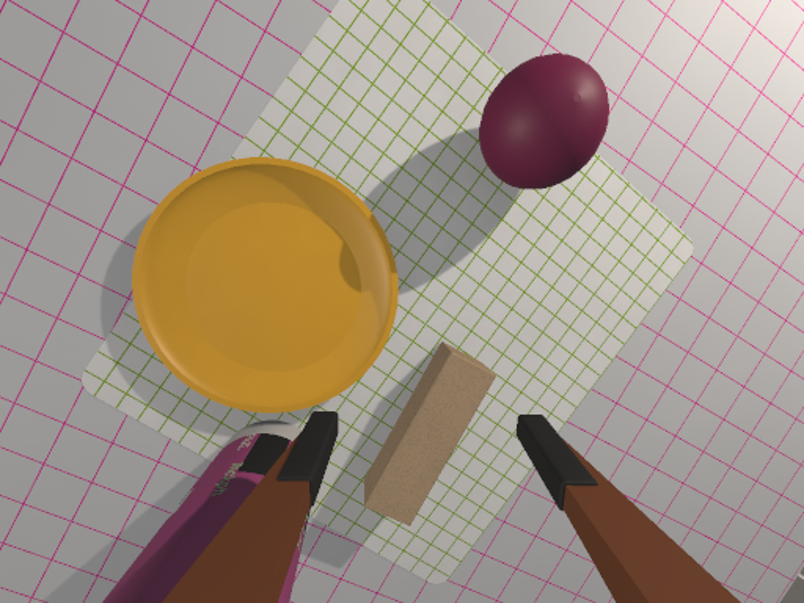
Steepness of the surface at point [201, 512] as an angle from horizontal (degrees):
90
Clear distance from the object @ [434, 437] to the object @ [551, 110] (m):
0.09
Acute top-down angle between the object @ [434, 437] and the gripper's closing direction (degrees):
62
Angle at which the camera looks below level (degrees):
81
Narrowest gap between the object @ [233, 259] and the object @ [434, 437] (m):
0.03
